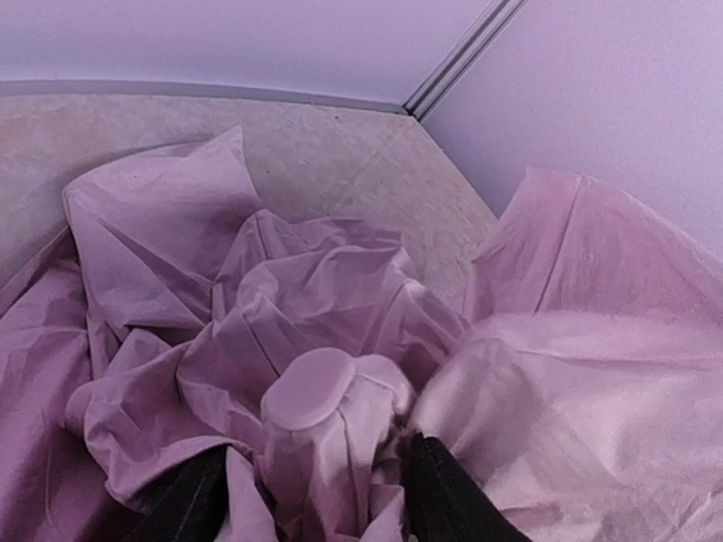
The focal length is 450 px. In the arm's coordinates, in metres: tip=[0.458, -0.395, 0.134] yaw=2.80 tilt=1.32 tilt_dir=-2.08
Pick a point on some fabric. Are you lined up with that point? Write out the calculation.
Fabric: pixel (129, 328)
Where the gripper would land if it went straight down: (321, 459)
Offset right in the picture: about -0.040 m
Offset up in the picture: about 0.089 m
Picture right, in the arm's axes = (cos(yaw), sin(yaw)) = (cos(2.80), sin(2.80)) = (-0.942, 0.335)
Picture up, in the arm's axes = (-sin(yaw), cos(yaw)) = (-0.335, -0.942)
Move = offset right * picture right + offset up * picture up = -0.040 * (-0.942, 0.335) + 0.089 * (-0.335, -0.942) = (0.008, -0.097) m
New position = tip + move = (0.458, -0.395) + (0.008, -0.097) = (0.466, -0.492) m
Length of the move = sqrt(0.008^2 + (-0.097)^2) = 0.097 m
Lined up (within 0.02 m)? 0.097 >= 0.02, so no
